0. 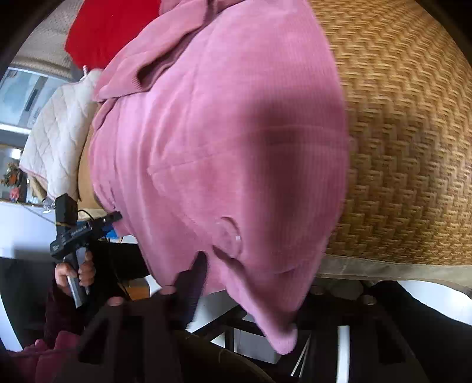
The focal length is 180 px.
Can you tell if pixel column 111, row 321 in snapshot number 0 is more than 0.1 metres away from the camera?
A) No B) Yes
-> A)
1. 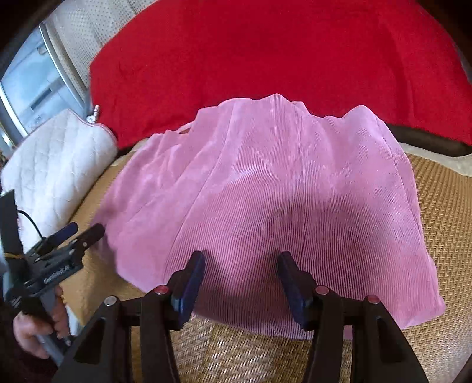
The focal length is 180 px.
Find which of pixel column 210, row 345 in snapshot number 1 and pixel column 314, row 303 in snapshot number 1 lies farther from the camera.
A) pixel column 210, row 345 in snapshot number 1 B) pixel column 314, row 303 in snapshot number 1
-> A)
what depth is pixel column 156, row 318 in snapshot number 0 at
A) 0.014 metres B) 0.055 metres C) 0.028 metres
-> B)
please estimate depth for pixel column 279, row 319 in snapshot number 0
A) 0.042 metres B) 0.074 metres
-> B)
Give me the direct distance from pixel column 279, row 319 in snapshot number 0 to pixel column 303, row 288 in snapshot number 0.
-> 0.019 metres
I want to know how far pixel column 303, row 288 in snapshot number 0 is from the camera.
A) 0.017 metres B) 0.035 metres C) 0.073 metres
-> C)
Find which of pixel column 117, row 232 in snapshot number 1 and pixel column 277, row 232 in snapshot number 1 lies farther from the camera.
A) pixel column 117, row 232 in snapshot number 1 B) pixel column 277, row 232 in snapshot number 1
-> A)
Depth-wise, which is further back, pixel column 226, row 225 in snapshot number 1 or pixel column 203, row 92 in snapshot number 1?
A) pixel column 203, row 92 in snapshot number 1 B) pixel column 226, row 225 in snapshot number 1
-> A)
